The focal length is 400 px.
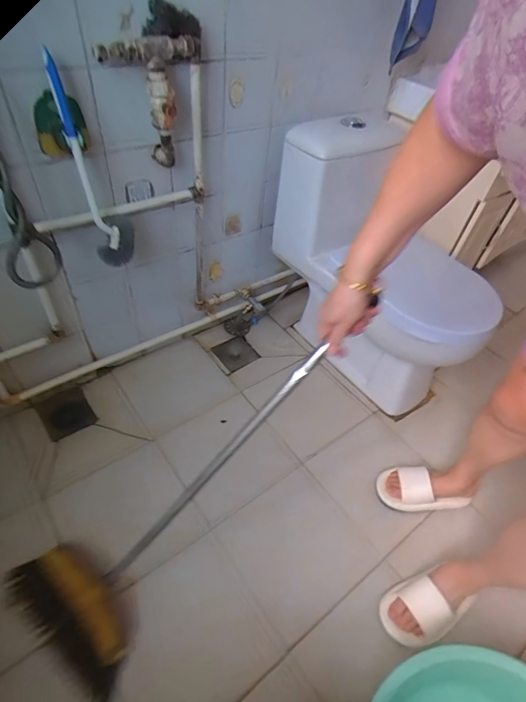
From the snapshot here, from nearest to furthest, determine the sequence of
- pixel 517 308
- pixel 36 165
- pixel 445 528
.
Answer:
pixel 36 165, pixel 445 528, pixel 517 308

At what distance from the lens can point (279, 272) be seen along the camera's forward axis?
1471 millimetres

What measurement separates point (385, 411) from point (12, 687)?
1089mm

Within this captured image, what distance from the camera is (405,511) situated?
1064 mm

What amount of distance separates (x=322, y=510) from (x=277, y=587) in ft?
0.749

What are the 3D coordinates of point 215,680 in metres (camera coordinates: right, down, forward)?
(-0.093, 0.641, 0.770)

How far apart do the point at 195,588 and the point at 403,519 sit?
1.823 ft

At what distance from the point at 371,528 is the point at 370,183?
0.968m

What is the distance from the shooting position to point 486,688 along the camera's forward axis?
29.57 inches

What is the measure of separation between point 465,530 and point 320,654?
0.483 metres

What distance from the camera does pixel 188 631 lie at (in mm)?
809

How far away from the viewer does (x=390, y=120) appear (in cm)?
131.9

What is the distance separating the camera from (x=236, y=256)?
1.343 metres

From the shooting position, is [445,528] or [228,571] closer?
[228,571]

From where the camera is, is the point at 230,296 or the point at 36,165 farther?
the point at 230,296

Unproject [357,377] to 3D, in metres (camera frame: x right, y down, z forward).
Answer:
(0.300, 0.084, 1.254)

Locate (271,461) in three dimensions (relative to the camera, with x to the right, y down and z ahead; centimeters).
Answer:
(2.4, 30.4, 109.6)

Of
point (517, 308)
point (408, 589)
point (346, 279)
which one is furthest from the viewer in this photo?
point (517, 308)

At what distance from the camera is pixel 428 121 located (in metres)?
0.418

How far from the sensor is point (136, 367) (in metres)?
1.284

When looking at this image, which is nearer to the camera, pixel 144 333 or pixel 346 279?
pixel 346 279

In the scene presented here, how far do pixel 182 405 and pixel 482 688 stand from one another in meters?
0.949

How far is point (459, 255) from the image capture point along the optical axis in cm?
135.9
